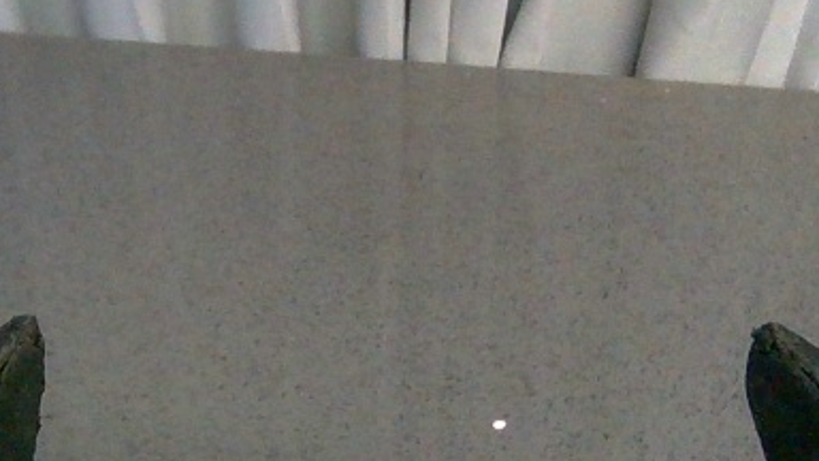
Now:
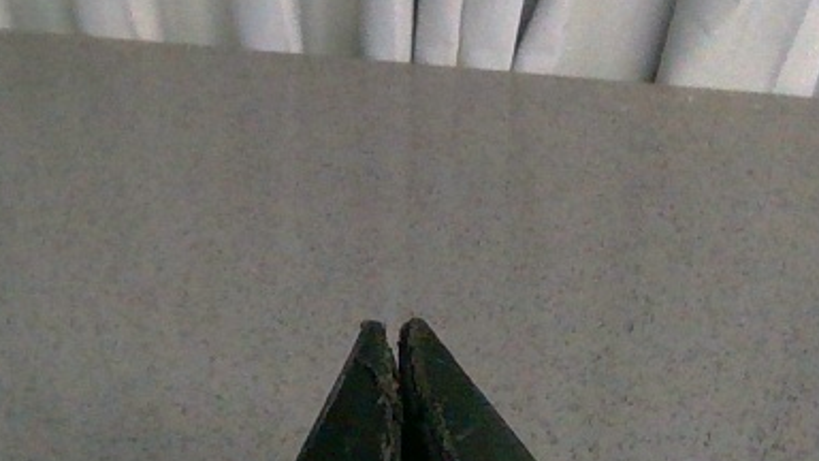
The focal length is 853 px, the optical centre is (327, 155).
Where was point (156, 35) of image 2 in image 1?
[162, 37]
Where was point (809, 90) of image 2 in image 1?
[779, 82]
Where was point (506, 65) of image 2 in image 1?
[493, 61]
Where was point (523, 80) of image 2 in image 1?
[509, 74]
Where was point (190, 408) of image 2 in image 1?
[198, 368]
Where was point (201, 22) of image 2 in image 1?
[205, 25]
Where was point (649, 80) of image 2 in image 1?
[629, 74]
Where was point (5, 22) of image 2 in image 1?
[17, 26]
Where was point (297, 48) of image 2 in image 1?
[296, 47]
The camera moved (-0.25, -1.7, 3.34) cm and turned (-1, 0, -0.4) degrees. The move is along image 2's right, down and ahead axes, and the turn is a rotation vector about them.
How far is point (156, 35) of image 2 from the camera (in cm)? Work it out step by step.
Same point in image 1: (162, 37)
Lens distortion: small
Corrected for the turn = (162, 37) rotated by (1, 0, 0.4) degrees = (162, 21)
Disparity in y = 21 - 35 = -14 px
Pixels from centre = 21 - 155 = -134 px
Depth = (focal length * move down - pixels from centre * move ahead) / disparity = (853 * (-1.7) - (-134) * 3.34) / (-14) = (-1450.1 - (-447.56)) / (-14) = -1002.54 / (-14) = 71.6 cm
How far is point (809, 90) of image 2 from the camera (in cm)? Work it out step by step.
Same point in image 1: (779, 82)
Lens distortion: small
Corrected for the turn = (779, 82) rotated by (1, 0, 0.4) degrees = (780, 70)
Disparity in x = 780 - 809 = -29 px
Pixels from centre = 780 - 327 = 453 px
Depth = (focal length * move right - pixels from centre * move ahead) / disparity = (853 * (-0.25) - 453 * 3.34) / (-29) = (-213.25 - 1513.02) / (-29) = -1726.27 / (-29) = 59.5 cm
